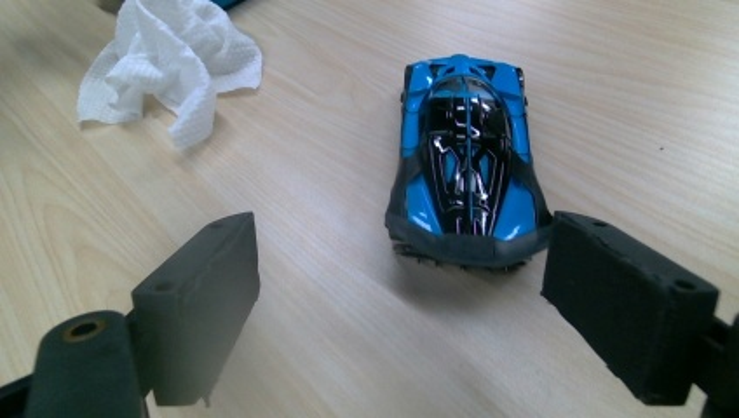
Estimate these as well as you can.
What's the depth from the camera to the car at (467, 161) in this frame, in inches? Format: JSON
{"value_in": 6.6}
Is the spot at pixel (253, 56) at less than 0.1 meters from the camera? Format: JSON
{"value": false}
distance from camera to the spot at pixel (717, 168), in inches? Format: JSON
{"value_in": 7.5}
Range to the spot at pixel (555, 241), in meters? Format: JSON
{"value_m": 0.092}
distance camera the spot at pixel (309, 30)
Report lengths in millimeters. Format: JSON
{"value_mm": 293}
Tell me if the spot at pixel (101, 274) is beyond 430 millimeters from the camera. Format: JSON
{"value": false}
